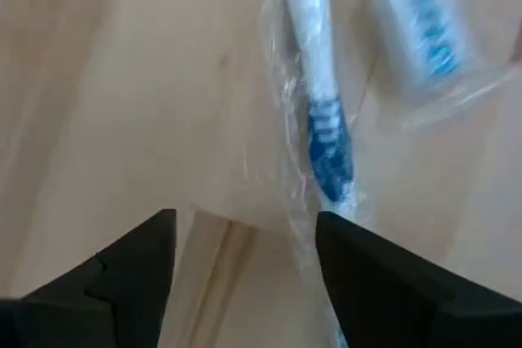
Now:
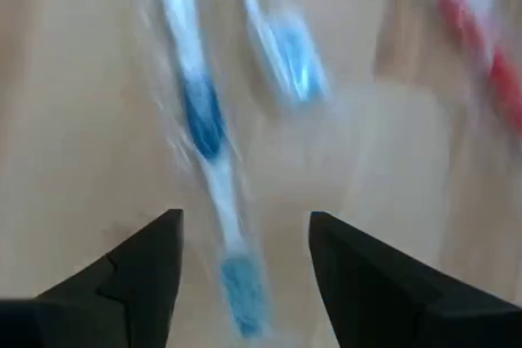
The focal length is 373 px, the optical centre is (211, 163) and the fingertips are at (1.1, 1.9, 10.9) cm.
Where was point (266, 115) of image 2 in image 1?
[384, 100]
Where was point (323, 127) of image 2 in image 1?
[452, 113]
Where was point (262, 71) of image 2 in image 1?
[384, 43]
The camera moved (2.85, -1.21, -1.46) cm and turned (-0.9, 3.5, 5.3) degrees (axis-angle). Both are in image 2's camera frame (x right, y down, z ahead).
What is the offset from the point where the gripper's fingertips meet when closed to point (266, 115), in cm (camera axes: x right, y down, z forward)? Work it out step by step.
Match in image 1: (384, 100)
Lens distortion: small
Corrected for the turn = (384, 100) rotated by (0.9, -3.5, -5.3) degrees = (351, 81)
Shift in x = 351 - 266 = 85 px
Pixels from centre = 351 - 211 = 140 px
Depth = (focal length × move right - pixels from centre × move ahead) / shift = (373 × 2.85 - 140 × (-1.46)) / 85 = (1063.05 - (-204.4)) / 85 = 1267.45 / 85 = 14.9 cm
Right of the camera = (x - centre x) × depth / focal length = (266 - 211) × 14.9 / 373 = 2.2 cm
Down from the camera = (y - centre y) × depth / focal length = (115 - 163) × 14.9 / 373 = -1.9 cm
From the fingertips = (right, down, depth) - fingertips = (2.2, -1.9, 14.9) - (1.1, 1.9, 10.9) = (1.1, -3.8, 4.0) cm
Is that point where the fingertips would close? no
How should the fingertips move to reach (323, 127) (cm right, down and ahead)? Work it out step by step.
Match in image 1: (452, 113)
Lens distortion: small
Corrected for the turn = (452, 113) rotated by (0.9, -3.5, -5.3) degrees = (416, 89)
Shift in x = 416 - 323 = 93 px
Pixels from centre = 416 - 211 = 205 px
Depth = (focal length × move right - pixels from centre × move ahead) / shift = (373 × 2.85 - 205 × (-1.46)) / 93 = (1063.05 - (-299.3)) / 93 = 1362.35 / 93 = 14.6 cm
Right of the camera = (x - centre x) × depth / focal length = (323 - 211) × 14.6 / 373 = 4.4 cm
Down from the camera = (y - centre y) × depth / focal length = (127 - 163) × 14.6 / 373 = -1.4 cm
From the fingertips = (right, down, depth) - fingertips = (4.4, -1.4, 14.6) - (1.1, 1.9, 10.9) = (3.3, -3.3, 3.7) cm
Is that point where the fingertips would close? no
